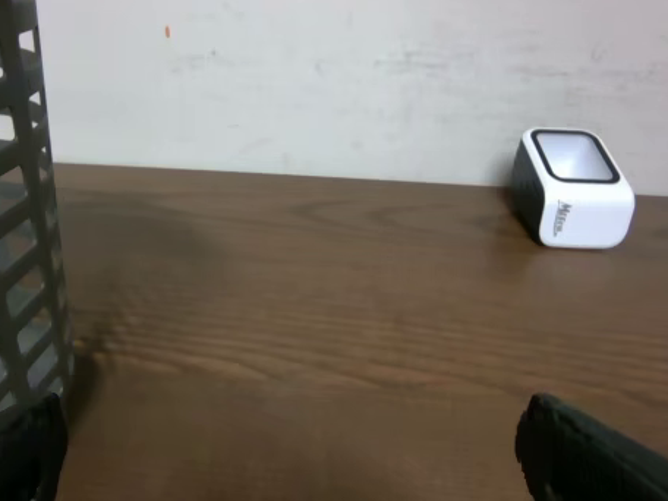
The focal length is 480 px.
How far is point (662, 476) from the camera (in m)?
0.061
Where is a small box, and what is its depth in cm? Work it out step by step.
Location: (570, 188)
Opposite edges: (510, 188), (630, 188)
Span in pixels = 630 - 510 = 120 px
Physical span ≈ 11.8 cm
Distance from the camera = focal length · physical span / span in pixels = 480 · 11.8 / 120 = 47.2 cm
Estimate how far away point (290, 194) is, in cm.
55.7
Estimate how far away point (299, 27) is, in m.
0.522
